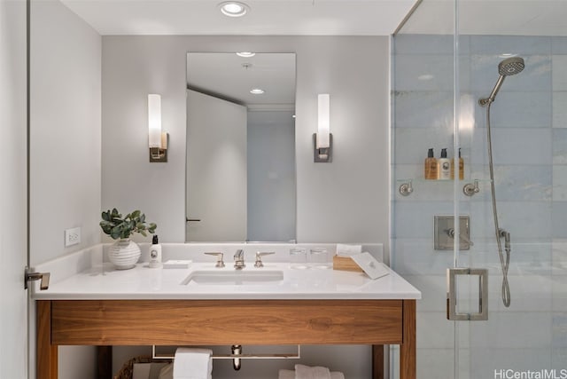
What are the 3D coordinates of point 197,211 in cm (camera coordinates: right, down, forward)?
(-49, 12, 212)

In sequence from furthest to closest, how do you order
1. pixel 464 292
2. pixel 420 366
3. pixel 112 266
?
pixel 112 266
pixel 420 366
pixel 464 292

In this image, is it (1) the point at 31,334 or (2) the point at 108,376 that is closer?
(1) the point at 31,334

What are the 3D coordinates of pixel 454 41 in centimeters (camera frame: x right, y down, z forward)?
(62, -53, 136)

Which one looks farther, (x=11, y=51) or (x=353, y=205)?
(x=353, y=205)

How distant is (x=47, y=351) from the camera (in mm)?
1501

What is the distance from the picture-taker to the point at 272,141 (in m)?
2.11

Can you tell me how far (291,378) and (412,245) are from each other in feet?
3.04

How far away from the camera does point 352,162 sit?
211cm

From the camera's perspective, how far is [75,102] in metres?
1.84

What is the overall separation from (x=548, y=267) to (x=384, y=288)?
688 millimetres

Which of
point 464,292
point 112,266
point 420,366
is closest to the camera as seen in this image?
point 464,292

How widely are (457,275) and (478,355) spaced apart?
0.84 feet

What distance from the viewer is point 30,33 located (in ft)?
4.91

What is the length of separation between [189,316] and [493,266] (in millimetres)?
1117

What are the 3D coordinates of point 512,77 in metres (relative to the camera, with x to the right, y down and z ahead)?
(0.65, -0.32, 1.07)

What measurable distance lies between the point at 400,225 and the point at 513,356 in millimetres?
931

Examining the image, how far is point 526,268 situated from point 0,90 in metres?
1.77

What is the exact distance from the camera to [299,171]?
212 centimetres

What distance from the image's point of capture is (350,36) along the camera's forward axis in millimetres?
2100

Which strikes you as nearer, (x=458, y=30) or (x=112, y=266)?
(x=458, y=30)

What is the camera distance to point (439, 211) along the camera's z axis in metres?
1.46

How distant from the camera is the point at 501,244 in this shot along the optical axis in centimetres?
112
